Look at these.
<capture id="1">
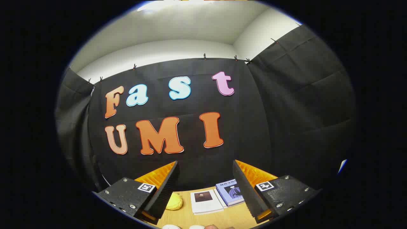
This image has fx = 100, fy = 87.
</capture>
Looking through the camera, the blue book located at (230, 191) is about 402 mm away.
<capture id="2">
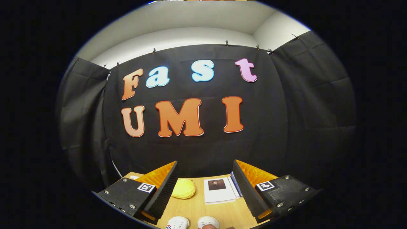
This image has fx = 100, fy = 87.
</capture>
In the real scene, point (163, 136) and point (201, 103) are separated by 451 mm, point to point.
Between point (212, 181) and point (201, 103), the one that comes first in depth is point (212, 181).
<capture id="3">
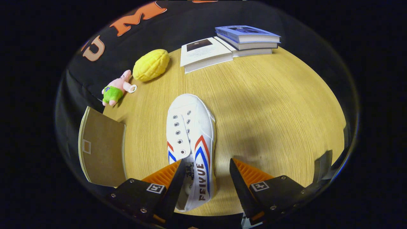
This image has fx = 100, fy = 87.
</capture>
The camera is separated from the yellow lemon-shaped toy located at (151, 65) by 297 mm.
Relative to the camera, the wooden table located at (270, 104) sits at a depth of 197 mm.
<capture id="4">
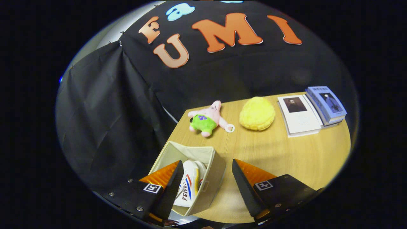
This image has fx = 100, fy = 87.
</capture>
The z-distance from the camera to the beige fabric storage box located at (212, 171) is 276 mm.
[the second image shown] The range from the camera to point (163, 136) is 812 mm.
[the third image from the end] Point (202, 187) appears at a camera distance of 565 mm.
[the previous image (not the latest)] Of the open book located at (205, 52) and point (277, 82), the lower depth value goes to point (277, 82).
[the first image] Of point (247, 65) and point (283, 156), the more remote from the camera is point (247, 65).
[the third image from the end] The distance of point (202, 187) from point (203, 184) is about 38 mm.
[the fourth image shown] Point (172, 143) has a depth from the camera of 390 mm.
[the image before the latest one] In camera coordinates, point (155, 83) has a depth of 361 mm.
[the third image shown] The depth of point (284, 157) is 144 mm.
